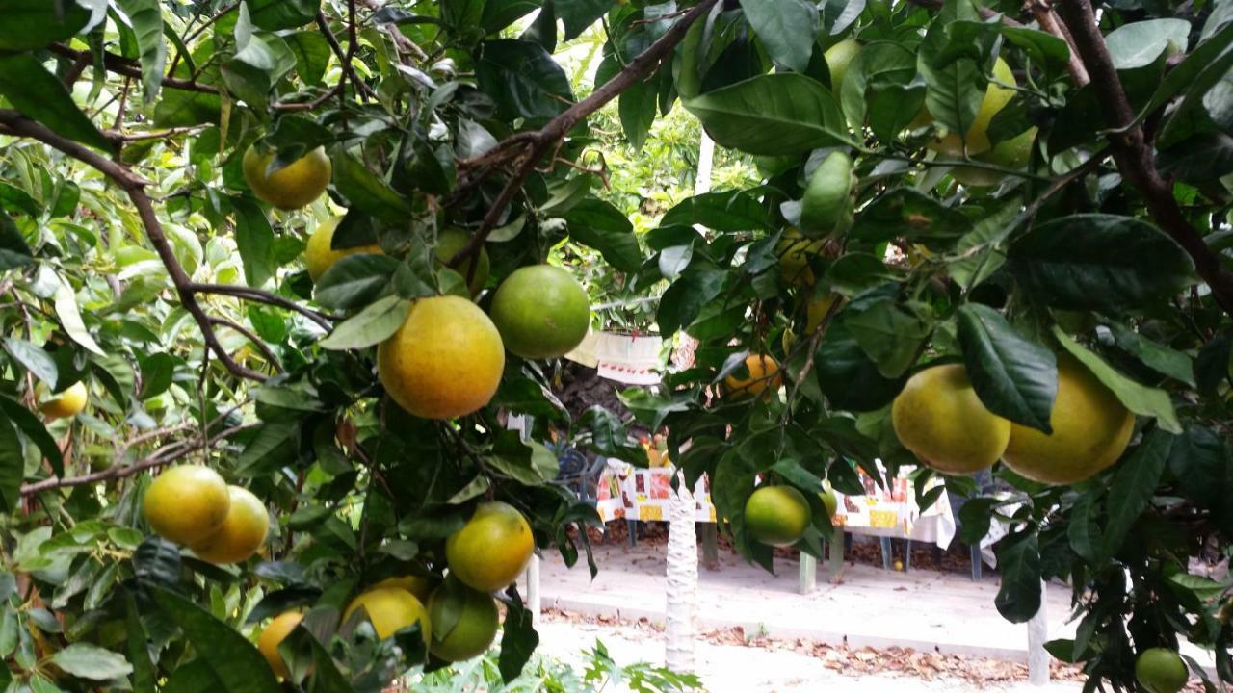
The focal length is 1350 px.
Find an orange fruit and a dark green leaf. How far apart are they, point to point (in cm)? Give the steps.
Orange fruit: pixel (443, 359), depth ≈ 89.6 cm
Dark green leaf: pixel (1099, 264), depth ≈ 77.6 cm
Gap in the image plane ≈ 39.5 cm
Depth gap = 89.6 − 77.6 = 12.0 cm
Distance = √(gap in the image plane² + depth gap²) = √(39.5² + 12.0²) = 41.3 cm
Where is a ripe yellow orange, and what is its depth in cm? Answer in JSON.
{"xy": [1073, 430], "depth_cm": 80.5}
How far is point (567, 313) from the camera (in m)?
0.993
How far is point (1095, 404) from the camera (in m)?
0.810
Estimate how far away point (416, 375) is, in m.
0.901
